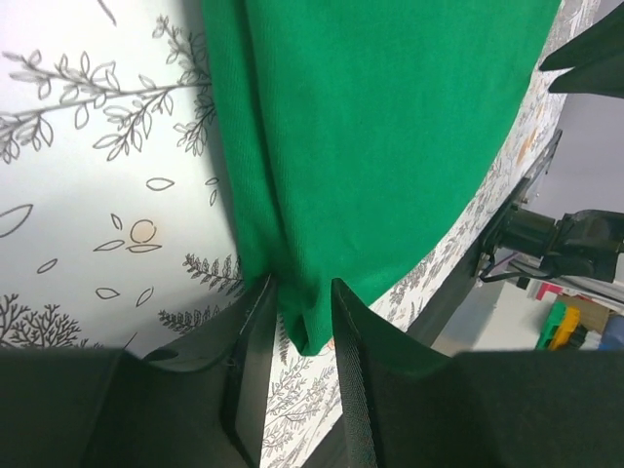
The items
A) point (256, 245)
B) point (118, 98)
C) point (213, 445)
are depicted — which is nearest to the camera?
point (213, 445)

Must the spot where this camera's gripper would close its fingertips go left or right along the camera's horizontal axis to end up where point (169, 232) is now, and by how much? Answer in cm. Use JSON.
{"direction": "left", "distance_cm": 3.9}

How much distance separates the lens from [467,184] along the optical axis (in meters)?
0.264

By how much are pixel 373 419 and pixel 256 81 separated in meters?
0.088

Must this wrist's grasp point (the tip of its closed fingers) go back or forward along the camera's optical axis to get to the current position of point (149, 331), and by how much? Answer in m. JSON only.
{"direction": "back", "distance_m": 0.029}

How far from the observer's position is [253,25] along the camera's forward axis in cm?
9.5

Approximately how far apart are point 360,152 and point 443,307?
0.366 metres

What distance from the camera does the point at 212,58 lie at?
98 mm

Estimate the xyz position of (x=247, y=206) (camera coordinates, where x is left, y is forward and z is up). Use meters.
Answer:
(0.019, 0.125, 0.010)

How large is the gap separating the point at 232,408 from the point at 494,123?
10.37 inches

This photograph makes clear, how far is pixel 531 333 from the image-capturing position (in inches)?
111.72

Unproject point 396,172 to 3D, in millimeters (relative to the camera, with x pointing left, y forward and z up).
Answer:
(-43, 179, 31)

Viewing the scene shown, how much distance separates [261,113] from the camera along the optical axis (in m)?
0.110

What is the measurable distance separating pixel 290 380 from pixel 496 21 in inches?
8.74

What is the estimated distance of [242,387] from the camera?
0.075 metres

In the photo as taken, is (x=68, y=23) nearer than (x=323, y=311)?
Yes

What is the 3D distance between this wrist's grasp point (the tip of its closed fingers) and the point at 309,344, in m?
0.038

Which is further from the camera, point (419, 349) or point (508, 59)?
point (508, 59)

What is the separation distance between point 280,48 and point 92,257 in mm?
73

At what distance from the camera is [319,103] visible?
0.399ft

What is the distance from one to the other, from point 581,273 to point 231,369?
550 millimetres

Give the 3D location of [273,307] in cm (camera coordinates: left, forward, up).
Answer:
(1.1, 13.7, -2.5)

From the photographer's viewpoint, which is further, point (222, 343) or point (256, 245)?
point (256, 245)

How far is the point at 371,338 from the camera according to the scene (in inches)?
3.33

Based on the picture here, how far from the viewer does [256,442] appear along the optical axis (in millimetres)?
98

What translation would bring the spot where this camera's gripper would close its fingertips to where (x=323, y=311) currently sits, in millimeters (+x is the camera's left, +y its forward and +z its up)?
(-10, 21, -15)

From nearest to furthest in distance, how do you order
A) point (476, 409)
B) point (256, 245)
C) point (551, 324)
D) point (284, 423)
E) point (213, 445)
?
point (476, 409) < point (213, 445) < point (256, 245) < point (284, 423) < point (551, 324)
